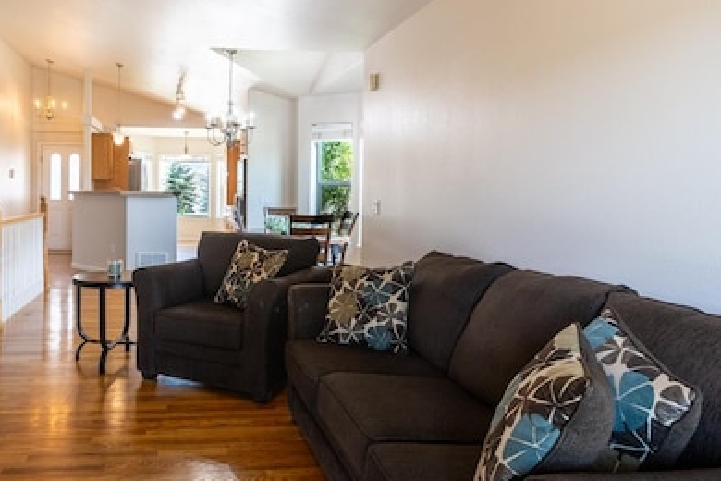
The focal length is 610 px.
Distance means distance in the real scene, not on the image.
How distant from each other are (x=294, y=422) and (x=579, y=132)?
191 cm

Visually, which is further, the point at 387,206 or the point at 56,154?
the point at 56,154

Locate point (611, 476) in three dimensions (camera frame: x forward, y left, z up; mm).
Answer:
(1256, -472, -452)

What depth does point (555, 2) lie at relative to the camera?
2795 mm

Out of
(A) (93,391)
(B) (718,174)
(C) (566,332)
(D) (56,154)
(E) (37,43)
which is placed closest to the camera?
(C) (566,332)

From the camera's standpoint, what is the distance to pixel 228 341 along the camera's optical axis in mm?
3384

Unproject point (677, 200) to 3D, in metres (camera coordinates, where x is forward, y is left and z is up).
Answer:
(2.18, -1.04, 0.14)

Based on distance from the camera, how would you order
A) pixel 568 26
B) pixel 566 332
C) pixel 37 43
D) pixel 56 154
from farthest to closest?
pixel 56 154
pixel 37 43
pixel 568 26
pixel 566 332

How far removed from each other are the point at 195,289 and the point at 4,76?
21.7ft

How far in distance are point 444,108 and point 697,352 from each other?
8.18ft

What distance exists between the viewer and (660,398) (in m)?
1.45

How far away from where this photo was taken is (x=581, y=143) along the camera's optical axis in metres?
2.64

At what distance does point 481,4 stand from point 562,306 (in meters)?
1.98

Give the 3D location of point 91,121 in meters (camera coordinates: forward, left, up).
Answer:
(9.27, 4.37, 1.93)

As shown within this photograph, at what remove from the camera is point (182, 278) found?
380 cm

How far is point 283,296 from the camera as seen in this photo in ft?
11.0

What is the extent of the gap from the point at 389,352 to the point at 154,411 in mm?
1328

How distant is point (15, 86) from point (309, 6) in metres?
6.98

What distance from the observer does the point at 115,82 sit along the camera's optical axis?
10187 mm

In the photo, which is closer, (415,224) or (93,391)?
(93,391)

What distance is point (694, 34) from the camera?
209 cm

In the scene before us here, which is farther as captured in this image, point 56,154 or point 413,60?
point 56,154

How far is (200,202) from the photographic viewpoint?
13.3 m
